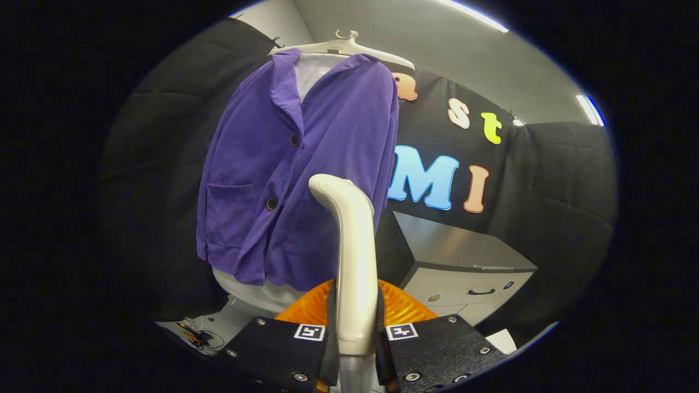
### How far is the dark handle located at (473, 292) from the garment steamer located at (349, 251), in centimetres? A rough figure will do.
My estimate is 42 cm.

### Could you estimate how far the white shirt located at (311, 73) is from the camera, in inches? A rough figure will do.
Somewhere near 11 in.

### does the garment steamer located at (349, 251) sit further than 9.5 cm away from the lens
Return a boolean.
true

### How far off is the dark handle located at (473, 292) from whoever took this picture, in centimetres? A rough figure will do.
The camera is 32 cm from the dark handle located at (473, 292).

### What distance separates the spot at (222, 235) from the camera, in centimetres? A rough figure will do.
About 29 cm from the camera.

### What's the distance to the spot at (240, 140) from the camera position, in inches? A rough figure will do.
About 11 in from the camera.

